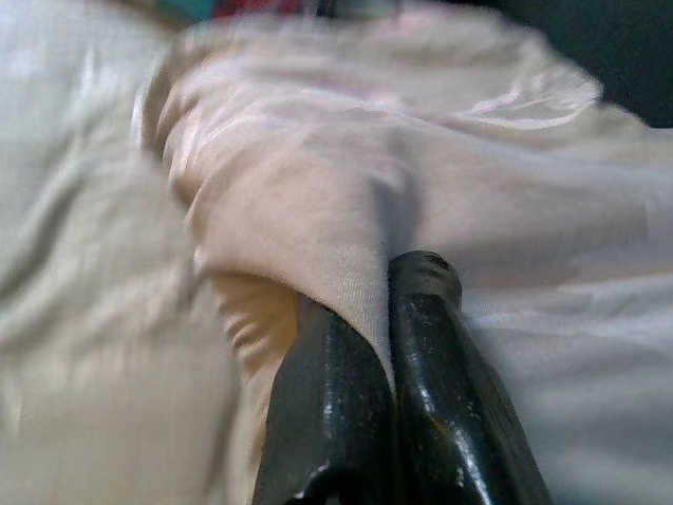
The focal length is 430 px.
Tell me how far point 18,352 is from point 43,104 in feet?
1.038

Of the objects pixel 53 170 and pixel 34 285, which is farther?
pixel 53 170

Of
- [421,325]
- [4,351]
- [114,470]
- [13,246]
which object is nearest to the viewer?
[421,325]

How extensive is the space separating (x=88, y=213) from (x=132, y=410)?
194mm

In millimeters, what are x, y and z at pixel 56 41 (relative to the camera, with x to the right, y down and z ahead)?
(-363, -273, 547)

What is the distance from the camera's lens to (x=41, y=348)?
28.2 centimetres

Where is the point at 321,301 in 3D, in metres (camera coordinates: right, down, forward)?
(-0.003, 0.008, 0.071)

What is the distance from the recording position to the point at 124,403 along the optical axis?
26.4 centimetres

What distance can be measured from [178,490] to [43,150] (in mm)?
358

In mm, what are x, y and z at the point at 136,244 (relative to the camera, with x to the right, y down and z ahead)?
(-167, -7, 354)

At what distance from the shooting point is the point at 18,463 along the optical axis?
23.5cm

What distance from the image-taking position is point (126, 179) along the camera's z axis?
0.405 metres

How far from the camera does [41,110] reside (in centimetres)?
45.7

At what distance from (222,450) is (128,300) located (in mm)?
136

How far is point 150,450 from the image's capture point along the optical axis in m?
0.246

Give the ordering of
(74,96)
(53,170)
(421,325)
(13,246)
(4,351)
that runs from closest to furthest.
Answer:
(421,325), (4,351), (13,246), (53,170), (74,96)

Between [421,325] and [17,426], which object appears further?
[17,426]

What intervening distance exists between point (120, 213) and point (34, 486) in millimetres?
219

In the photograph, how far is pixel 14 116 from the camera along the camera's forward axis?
1.455ft

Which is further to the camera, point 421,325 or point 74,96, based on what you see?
point 74,96

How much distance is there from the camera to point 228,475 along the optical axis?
9.53 inches

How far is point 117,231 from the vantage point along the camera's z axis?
360 millimetres
